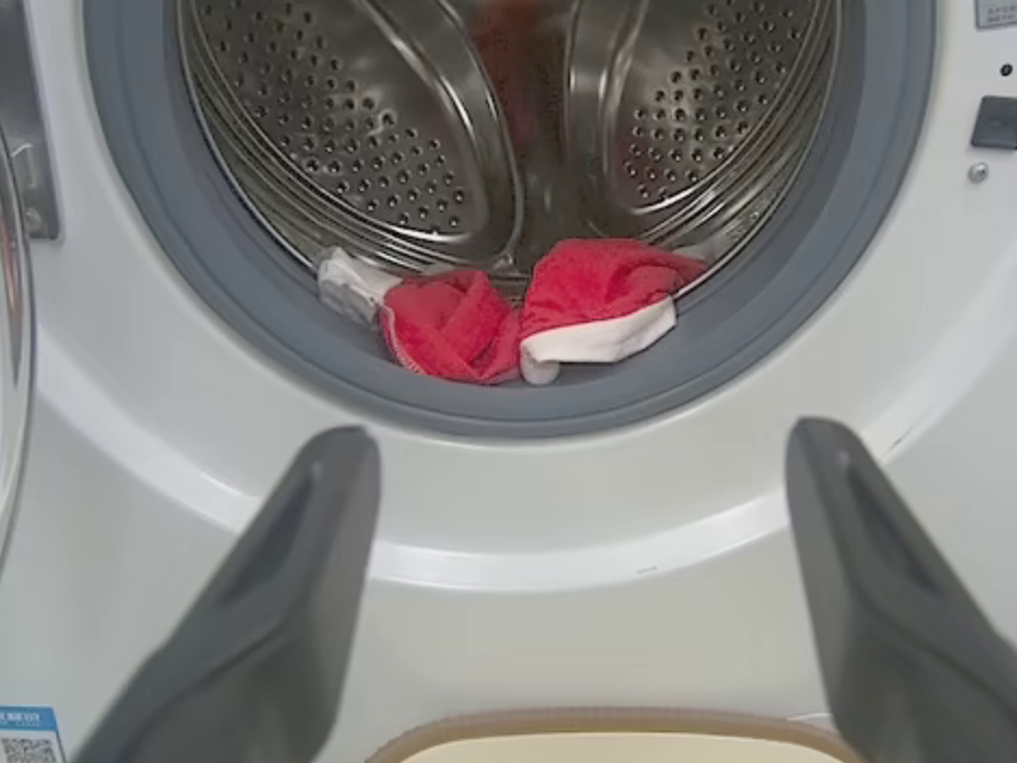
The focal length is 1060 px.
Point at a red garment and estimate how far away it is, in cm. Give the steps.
Pixel: (449, 319)
Opposite edges: (382, 327), (517, 327)
Span in the image = 517 - 382 = 135 px
Actual span ≈ 6.6 cm
Distance from the camera = focal length · actual span / span in the image = 1060 · 6.6 / 135 = 51.8 cm
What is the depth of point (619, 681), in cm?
54.9
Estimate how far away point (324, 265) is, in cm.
51.0
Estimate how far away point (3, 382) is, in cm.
27.7
